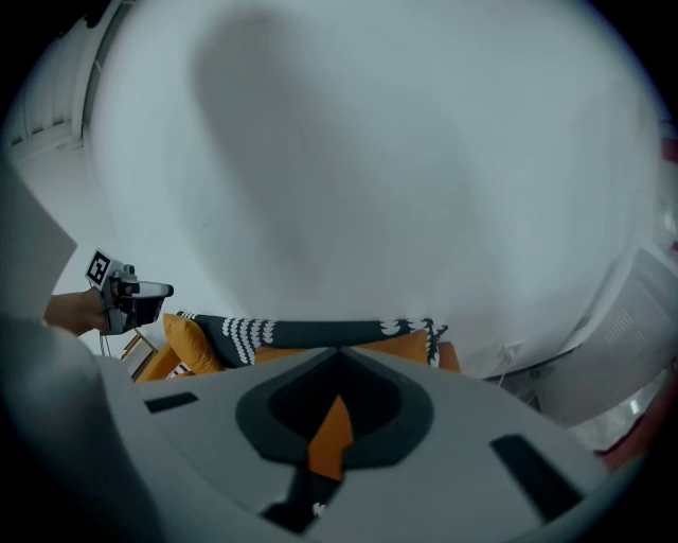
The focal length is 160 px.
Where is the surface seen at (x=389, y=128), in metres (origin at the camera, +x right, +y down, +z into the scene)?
(0.073, -0.206, 0.182)

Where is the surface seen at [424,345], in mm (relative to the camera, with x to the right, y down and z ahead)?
(183, 160, 302)

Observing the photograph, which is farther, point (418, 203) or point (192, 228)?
point (192, 228)

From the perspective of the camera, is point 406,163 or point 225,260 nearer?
point 406,163

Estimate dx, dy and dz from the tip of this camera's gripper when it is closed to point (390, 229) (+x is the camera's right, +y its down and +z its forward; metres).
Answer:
(0.097, -0.125, 0.162)

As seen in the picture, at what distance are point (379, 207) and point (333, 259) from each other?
13.9 centimetres

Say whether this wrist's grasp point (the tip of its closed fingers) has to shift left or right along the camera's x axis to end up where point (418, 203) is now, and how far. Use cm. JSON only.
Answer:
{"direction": "right", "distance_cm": 13.6}

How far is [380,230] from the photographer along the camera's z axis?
274 millimetres

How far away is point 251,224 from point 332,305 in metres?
0.277

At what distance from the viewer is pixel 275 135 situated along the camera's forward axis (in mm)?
215

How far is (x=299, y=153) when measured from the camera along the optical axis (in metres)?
0.227

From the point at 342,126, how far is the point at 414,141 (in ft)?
0.358

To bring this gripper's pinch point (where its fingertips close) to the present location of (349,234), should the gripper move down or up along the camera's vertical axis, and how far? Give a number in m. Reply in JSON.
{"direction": "up", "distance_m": 0.119}

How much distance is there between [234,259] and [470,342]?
73.6cm

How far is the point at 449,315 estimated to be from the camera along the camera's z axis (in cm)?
34.4

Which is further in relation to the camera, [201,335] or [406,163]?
[201,335]

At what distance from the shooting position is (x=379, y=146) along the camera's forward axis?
0.656ft

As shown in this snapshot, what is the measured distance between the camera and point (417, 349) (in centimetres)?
29.4

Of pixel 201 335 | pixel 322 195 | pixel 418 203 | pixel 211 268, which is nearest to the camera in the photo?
pixel 418 203

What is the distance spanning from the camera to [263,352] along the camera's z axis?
456 millimetres

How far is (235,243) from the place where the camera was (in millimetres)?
367

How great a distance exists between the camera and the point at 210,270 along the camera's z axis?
460 mm

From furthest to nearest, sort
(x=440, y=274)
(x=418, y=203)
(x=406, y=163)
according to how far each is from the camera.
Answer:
(x=440, y=274) → (x=418, y=203) → (x=406, y=163)

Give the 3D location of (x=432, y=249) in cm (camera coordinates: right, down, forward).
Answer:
(17.3, -3.8, 26.9)

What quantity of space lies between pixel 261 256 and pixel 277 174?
19.7cm

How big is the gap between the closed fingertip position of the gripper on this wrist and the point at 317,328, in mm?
360

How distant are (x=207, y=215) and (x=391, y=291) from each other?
0.499m
